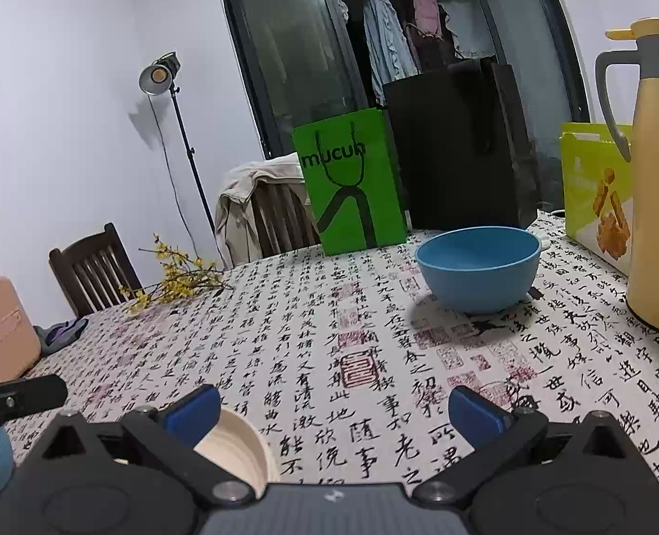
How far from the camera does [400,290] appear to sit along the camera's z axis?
0.496 metres

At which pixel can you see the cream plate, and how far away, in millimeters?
(236,446), 246 millimeters

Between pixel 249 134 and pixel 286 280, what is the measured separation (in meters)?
1.633

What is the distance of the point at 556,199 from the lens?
8.015 feet

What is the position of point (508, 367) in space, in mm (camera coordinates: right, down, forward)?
(164, 89, 282)

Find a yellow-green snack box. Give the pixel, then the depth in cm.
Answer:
[595, 187], 39.9 cm

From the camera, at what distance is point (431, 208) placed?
0.721 m

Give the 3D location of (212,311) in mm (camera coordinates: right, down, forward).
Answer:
(-217, 77, 620)

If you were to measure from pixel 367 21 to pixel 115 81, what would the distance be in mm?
2002

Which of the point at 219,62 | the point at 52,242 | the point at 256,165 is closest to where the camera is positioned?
the point at 52,242

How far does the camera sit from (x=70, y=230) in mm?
1069

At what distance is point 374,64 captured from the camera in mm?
2520

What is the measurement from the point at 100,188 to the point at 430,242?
4.875 feet

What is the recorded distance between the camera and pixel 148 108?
1761 mm

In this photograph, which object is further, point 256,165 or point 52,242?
point 256,165

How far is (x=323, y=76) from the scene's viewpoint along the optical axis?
2.033 m

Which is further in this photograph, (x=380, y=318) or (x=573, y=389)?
(x=380, y=318)

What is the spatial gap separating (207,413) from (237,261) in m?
1.383

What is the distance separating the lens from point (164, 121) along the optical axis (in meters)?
1.747
